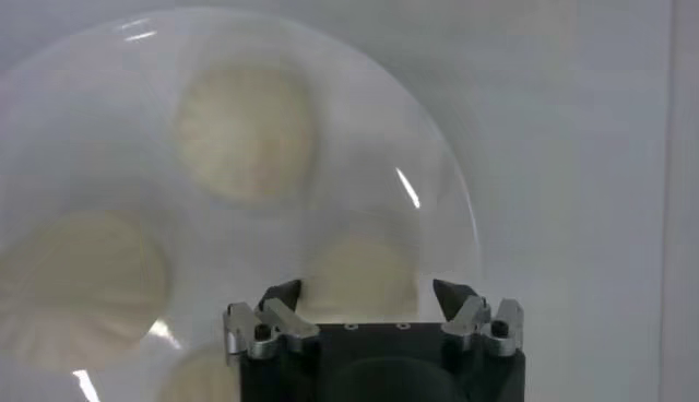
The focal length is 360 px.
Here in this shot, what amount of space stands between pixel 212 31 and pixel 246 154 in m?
0.071

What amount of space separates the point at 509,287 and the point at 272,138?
0.213 metres

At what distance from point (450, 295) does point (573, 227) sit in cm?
16.8

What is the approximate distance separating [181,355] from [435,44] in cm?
27.1

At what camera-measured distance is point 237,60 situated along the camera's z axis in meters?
0.211

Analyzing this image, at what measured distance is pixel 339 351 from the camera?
14.4cm

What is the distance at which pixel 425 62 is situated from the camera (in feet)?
0.858

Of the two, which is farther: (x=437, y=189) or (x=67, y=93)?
(x=437, y=189)

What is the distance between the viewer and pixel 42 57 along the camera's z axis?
0.580ft

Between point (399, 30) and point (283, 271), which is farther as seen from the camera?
point (399, 30)

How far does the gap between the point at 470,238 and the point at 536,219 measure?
0.264 feet

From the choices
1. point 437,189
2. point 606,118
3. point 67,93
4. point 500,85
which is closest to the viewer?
point 67,93

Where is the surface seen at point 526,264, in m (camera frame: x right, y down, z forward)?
(0.140, 0.046, 0.288)

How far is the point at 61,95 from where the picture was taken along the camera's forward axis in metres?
0.186

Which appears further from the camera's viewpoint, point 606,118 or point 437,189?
point 606,118

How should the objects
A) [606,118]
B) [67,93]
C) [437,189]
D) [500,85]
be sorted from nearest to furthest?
1. [67,93]
2. [437,189]
3. [500,85]
4. [606,118]

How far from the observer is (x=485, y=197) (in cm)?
27.6

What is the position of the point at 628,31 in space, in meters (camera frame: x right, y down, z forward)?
(0.241, -0.154, 0.311)

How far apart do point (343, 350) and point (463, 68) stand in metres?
0.223

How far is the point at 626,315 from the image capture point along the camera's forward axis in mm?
320

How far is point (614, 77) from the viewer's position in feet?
1.010

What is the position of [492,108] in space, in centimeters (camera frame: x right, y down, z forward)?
(10.8, -7.6, 27.7)

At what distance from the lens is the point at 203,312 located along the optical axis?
0.221 metres
